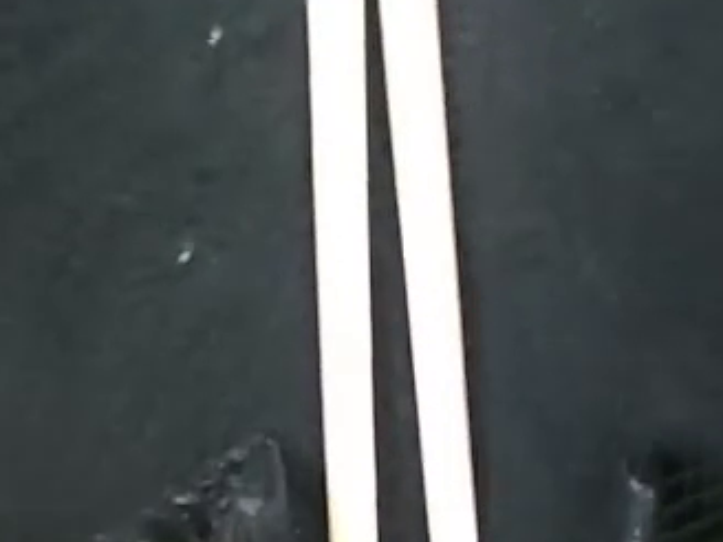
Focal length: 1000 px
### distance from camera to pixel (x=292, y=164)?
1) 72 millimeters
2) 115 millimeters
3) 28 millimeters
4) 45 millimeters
2

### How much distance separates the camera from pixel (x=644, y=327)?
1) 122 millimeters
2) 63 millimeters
1

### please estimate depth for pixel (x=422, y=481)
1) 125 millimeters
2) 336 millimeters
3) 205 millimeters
1

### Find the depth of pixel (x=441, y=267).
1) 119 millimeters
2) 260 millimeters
1

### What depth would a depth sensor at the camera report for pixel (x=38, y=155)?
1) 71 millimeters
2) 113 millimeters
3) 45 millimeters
2

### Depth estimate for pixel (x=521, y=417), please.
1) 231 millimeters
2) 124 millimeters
2

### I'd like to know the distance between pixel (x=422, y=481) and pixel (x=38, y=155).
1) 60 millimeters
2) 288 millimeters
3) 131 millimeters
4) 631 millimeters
1

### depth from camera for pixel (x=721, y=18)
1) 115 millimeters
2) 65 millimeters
1

